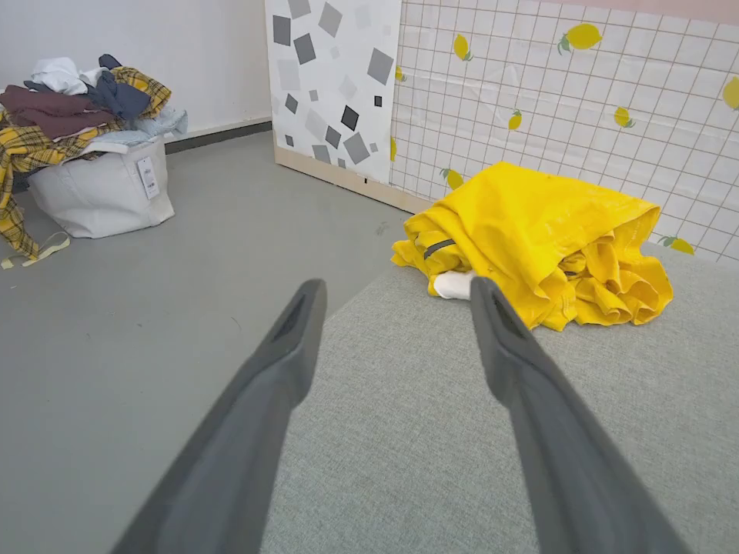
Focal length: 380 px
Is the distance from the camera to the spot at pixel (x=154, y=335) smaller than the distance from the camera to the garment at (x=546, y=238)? no
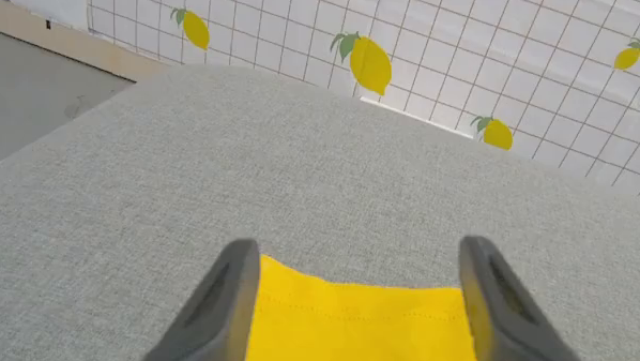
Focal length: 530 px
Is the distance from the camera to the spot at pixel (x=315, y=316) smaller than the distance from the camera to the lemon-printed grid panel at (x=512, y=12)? yes
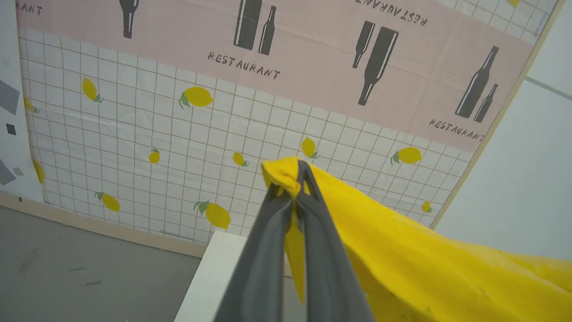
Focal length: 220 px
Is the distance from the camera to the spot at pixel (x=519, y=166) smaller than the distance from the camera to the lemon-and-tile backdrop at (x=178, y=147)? no
